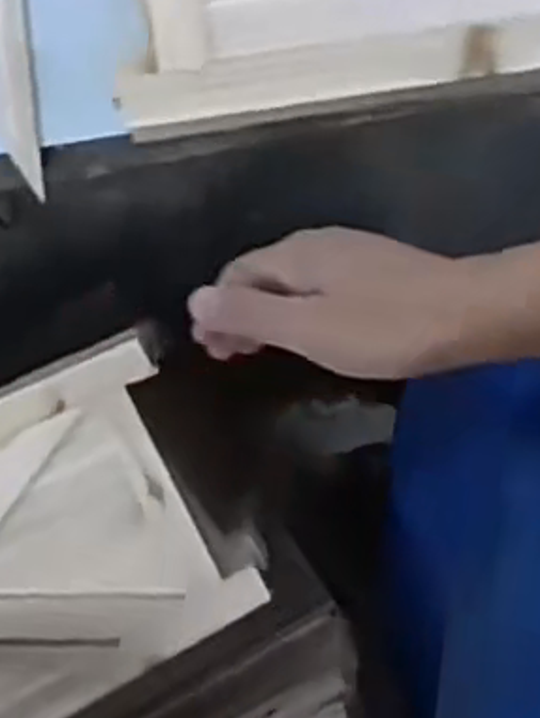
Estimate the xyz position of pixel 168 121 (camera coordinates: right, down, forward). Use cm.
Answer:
(-5.4, -12.8, 57.8)

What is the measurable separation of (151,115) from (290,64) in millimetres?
79

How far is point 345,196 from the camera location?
1.28 m

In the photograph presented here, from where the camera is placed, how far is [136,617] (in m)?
0.82

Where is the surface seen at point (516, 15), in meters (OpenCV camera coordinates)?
(0.127, -0.177, 0.558)

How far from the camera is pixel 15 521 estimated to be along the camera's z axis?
80.8cm

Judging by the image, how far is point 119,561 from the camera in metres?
0.82

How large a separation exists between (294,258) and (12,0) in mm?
357

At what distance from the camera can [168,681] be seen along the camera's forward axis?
0.97m

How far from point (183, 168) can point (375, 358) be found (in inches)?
37.13

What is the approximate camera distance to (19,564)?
810mm

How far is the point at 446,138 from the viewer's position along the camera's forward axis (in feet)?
4.06

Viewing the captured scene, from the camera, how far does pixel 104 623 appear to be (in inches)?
32.27

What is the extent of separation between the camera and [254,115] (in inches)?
22.95

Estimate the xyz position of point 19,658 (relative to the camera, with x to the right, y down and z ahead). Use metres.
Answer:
(-0.181, 0.213, 0.818)
